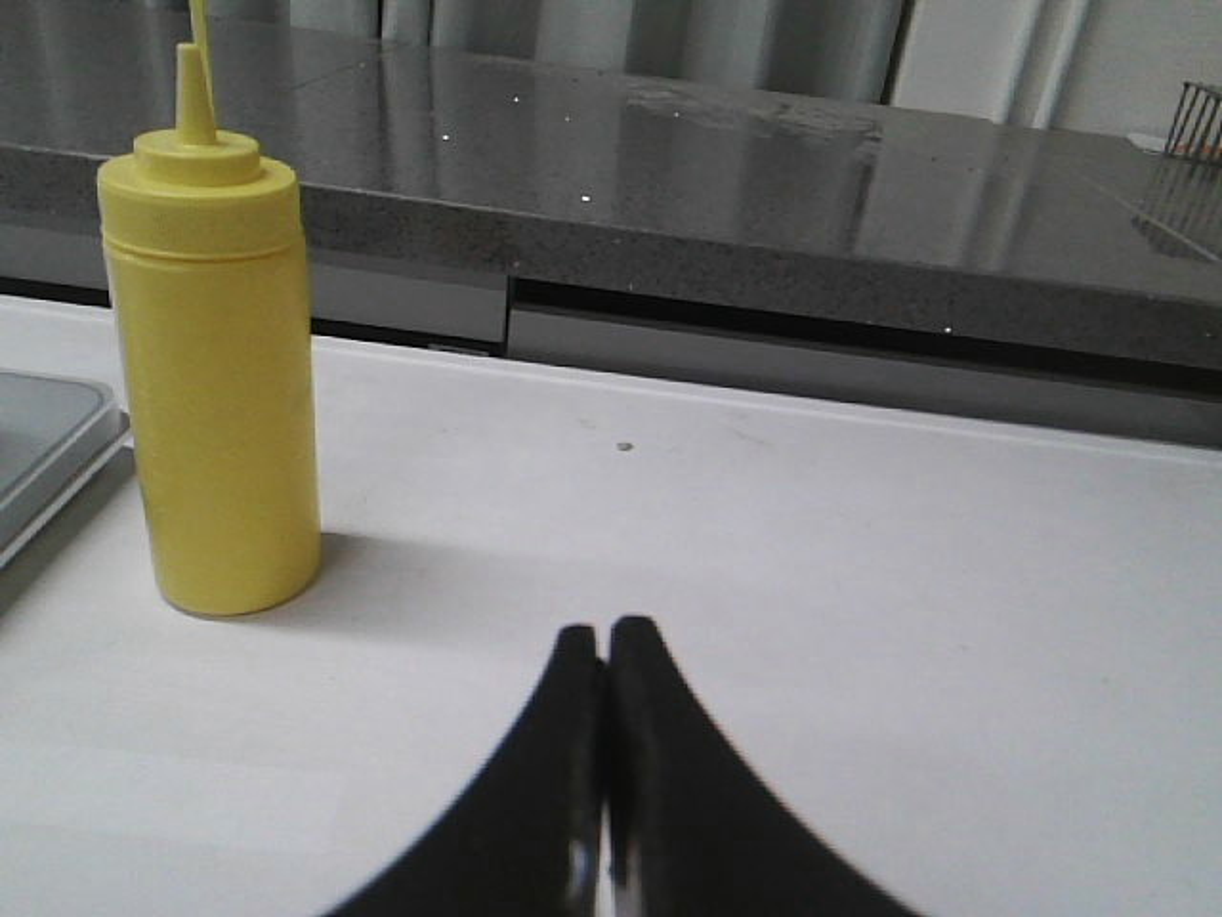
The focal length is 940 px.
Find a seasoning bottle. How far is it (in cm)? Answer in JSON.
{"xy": [201, 214], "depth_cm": 28.7}
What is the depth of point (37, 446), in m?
0.382
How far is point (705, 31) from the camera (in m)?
1.081
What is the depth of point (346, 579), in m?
0.387
